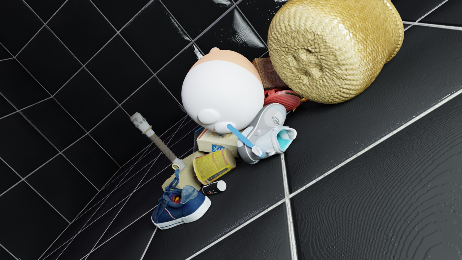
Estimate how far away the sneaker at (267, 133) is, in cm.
94.7
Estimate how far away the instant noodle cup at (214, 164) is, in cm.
105.3
